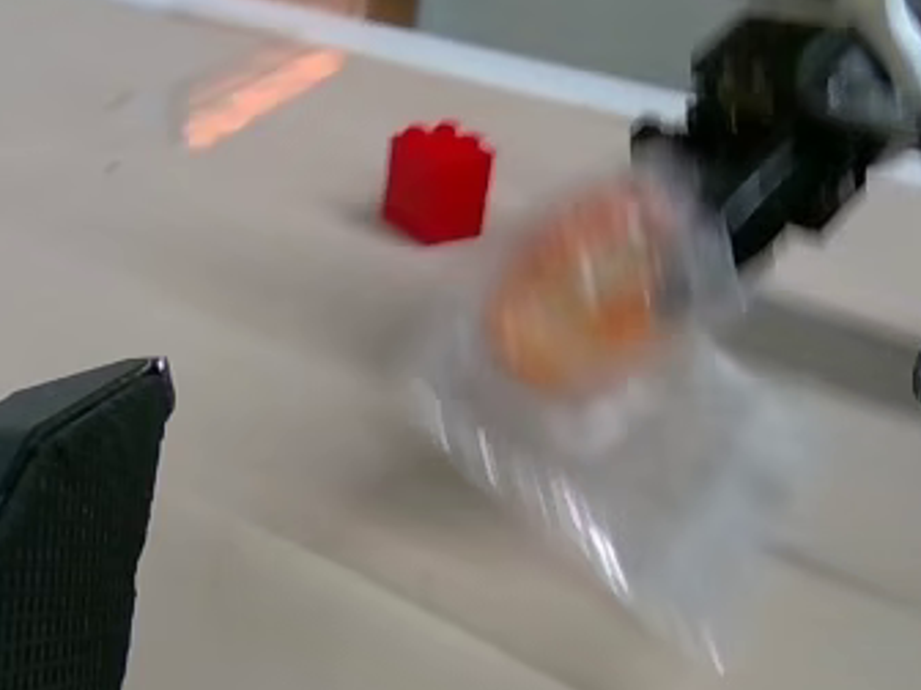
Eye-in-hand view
the red studded cube - width:
4.1 centimeters.
the red studded cube z distance from camera:
41.9 centimeters.
